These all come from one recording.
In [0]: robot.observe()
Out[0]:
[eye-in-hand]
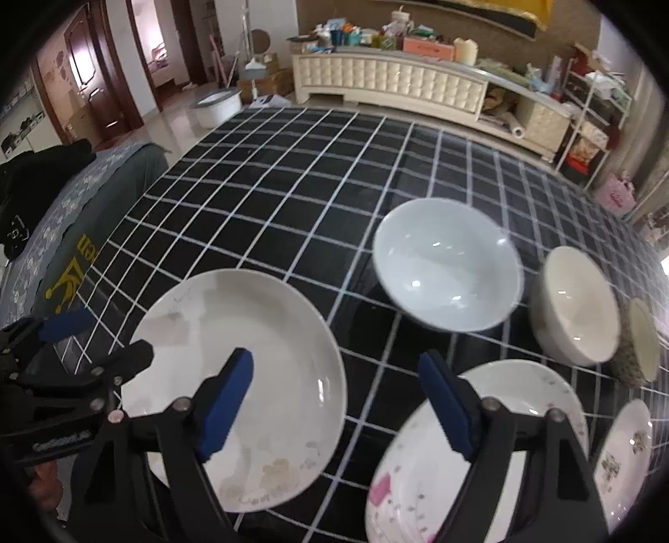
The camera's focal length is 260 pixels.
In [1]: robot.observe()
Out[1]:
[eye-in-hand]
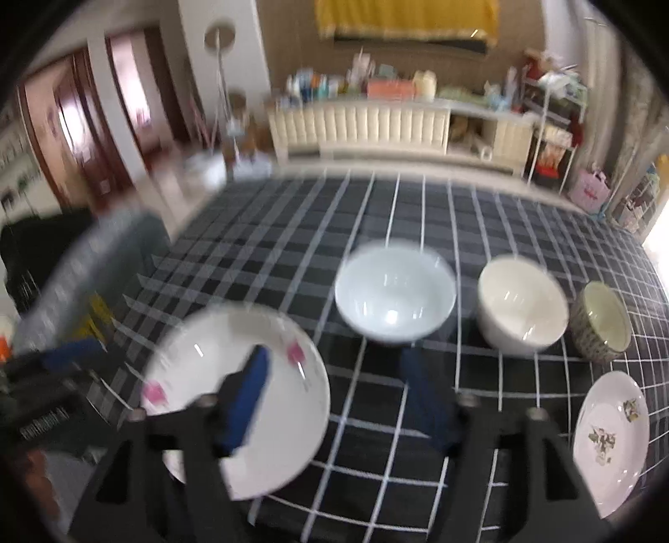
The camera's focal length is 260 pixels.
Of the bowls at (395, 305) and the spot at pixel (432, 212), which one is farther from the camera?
The spot at pixel (432, 212) sits farther back.

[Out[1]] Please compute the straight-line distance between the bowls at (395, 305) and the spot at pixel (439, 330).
5.6 centimeters

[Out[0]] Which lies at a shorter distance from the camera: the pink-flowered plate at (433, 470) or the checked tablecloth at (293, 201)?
The closer one is the pink-flowered plate.

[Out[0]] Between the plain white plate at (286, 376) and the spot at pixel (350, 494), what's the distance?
Straight line: 10.0 centimeters.

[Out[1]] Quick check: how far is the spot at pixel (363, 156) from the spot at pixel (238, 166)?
Close to 83.4 centimeters.

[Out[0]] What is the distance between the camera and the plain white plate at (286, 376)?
It's about 17.0 centimeters away.

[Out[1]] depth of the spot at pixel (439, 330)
25.8 centimeters.

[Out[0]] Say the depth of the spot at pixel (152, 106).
170.4 centimeters or so.

